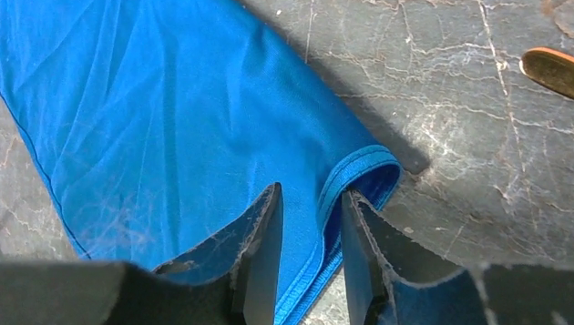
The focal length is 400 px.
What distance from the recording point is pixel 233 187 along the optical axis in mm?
211

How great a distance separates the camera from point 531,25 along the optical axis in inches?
4.76

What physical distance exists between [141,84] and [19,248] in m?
0.276

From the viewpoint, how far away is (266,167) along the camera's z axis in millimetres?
193

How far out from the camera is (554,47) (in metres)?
0.117

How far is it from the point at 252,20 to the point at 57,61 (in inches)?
9.44

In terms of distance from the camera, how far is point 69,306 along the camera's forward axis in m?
0.034

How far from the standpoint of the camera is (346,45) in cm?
16.7

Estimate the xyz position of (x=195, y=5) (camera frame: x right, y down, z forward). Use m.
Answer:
(-0.052, -0.089, 0.225)

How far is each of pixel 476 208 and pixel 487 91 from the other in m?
0.041

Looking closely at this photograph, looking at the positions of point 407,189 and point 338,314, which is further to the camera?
point 338,314

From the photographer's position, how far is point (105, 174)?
0.300 meters

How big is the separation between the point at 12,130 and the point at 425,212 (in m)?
0.455

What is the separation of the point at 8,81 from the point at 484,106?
47.0 centimetres

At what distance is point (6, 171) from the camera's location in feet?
1.479

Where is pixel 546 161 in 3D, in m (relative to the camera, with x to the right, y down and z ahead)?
(0.083, 0.000, 0.120)

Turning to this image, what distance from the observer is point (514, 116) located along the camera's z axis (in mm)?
125

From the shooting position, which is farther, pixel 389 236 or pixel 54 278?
pixel 389 236

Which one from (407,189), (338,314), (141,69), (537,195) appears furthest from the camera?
(141,69)

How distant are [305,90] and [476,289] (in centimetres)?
14.5

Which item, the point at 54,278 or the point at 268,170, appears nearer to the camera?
the point at 54,278

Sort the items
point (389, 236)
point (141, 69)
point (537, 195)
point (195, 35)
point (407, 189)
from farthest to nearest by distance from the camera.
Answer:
point (141, 69) → point (195, 35) → point (407, 189) → point (537, 195) → point (389, 236)

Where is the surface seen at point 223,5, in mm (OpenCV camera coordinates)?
(-33, -84, 209)
